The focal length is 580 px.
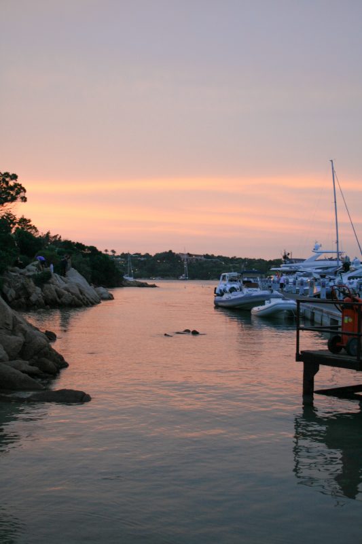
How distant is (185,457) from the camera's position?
395 inches

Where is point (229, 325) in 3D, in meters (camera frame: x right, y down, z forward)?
(3.28, 3.58, 39.00)

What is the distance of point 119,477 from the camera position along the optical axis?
9.00 meters

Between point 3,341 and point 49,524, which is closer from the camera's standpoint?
point 49,524

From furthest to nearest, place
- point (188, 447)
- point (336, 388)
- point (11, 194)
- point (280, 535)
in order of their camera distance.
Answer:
point (11, 194), point (336, 388), point (188, 447), point (280, 535)

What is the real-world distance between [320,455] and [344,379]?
800 cm

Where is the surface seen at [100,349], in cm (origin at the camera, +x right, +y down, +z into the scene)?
(-353, 337, 2541)

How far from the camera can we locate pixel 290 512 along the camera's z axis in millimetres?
7789

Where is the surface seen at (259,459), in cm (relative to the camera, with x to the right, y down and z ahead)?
(135, 324, 1006)

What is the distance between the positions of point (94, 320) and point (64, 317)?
3.26m

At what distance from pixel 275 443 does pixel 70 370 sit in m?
9.82

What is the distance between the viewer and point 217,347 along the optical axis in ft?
88.6

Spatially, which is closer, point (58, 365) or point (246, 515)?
point (246, 515)

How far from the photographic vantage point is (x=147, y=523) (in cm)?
740

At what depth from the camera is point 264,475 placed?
9.23m

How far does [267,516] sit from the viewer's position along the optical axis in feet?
25.1

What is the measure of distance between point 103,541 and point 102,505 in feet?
3.64

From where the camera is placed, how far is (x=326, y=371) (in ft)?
63.7

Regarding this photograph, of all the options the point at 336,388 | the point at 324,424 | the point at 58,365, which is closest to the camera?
the point at 324,424

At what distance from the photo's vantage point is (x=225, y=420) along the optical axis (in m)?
12.7

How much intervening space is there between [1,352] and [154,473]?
27.6 ft

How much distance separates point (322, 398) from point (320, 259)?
6667 centimetres

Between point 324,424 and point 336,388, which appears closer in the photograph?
point 324,424
